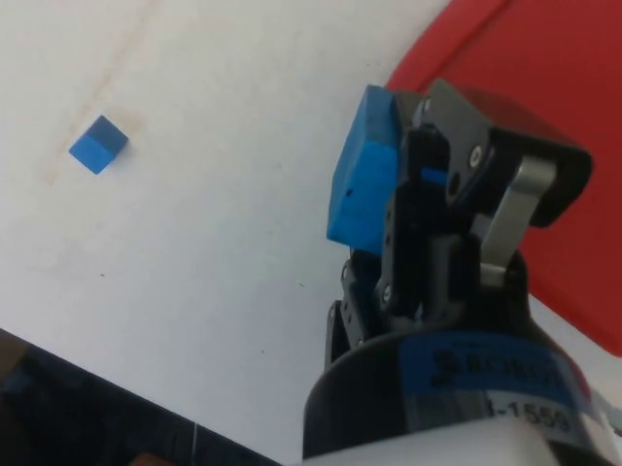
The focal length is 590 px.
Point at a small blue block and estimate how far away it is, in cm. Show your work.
Pixel: (97, 144)
Opposite edges: (82, 163), (116, 127)
Size in pixels = sqrt((116 - 82)^2 + (163 - 127)^2) = 50 px
Physical size: about 4.0 cm
Distance = focal length * physical size / size in pixels = 590 * 4.0 / 50 = 47.2 cm
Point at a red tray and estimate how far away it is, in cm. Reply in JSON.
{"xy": [554, 87], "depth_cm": 41.8}
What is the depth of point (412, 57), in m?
0.390
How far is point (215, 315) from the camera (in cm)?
61.9
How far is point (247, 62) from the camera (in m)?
0.438
